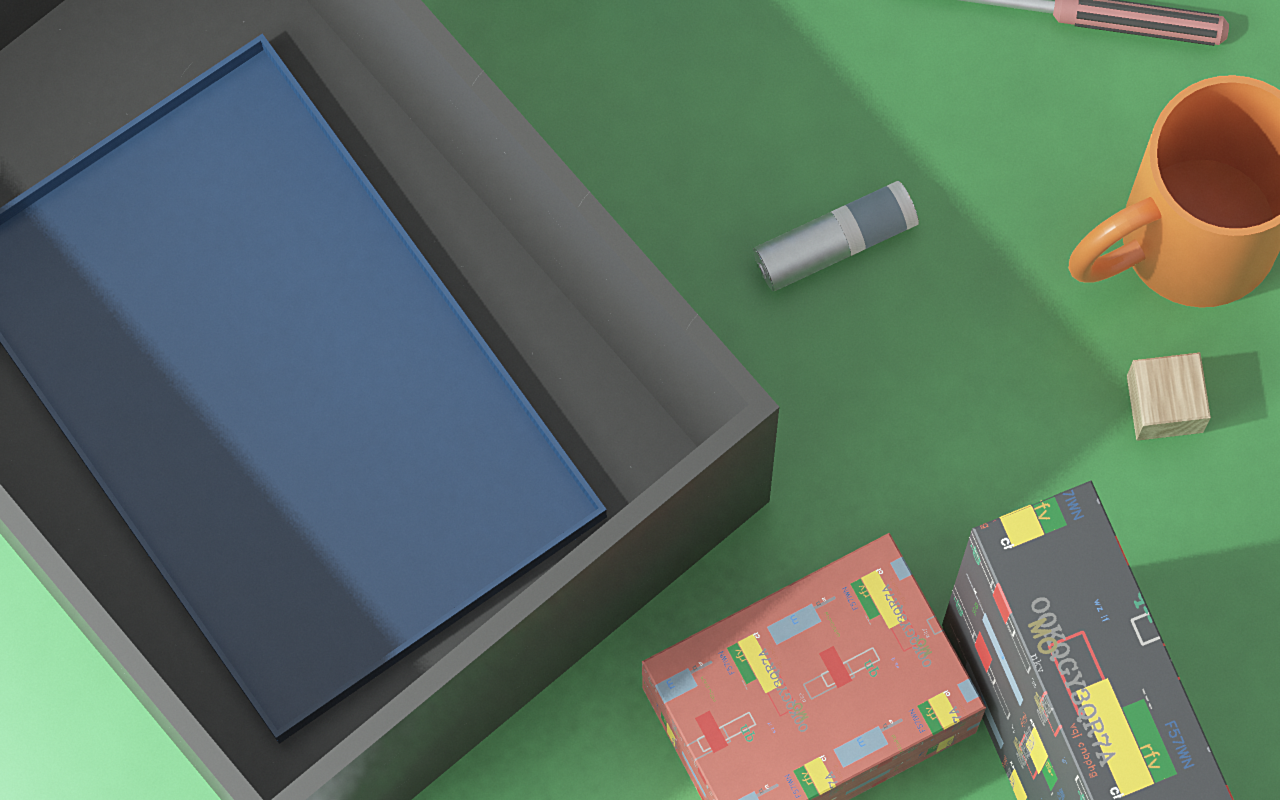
Question: What depth would a depth sensor at the camera report for the tray at pixel x=277, y=389? In metres, please. Leave out the unit.
Answer: 1.91

Question: what is distance of the battery at pixel x=835, y=236 to the camera
In metres, please. Leave out the unit.
Answer: 1.91

Question: Q: distance between pixel x=1079, y=224 and the cube at pixel x=1168, y=396? In metres, please. Leave out the unit.
Answer: 0.09

Question: Give an estimate of the distance between the battery at pixel x=835, y=236 and the box at pixel x=816, y=686. In metres, please. Leave out the unit.
Answer: 0.21

